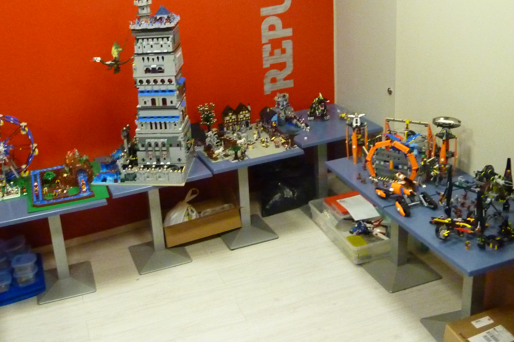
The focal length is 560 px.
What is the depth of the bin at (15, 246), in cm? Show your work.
Endpoints: (4, 250), (26, 242)
True span ≈ 17.6 cm
Apparent span = sqrt((26 - 4)^2 + (250 - 242)^2) = 23 px
Depth = focal length * true span / apparent span = 560 * 17.6 / 23 = 428.5 cm
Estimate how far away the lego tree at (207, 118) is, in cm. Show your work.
Endpoints: (205, 103), (211, 129)
True span ≈ 20.6 cm
Apparent span = sqrt((211 - 205)^2 + (129 - 103)^2) = 27 px
Depth = focal length * true span / apparent span = 560 * 20.6 / 27 = 427.3 cm
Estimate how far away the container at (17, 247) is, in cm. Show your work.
Endpoints: (4, 250), (26, 242)
True span ≈ 17.5 cm
Apparent span = sqrt((26 - 4)^2 + (250 - 242)^2) = 23 px
Depth = focal length * true span / apparent span = 560 * 17.5 / 23 = 426.1 cm
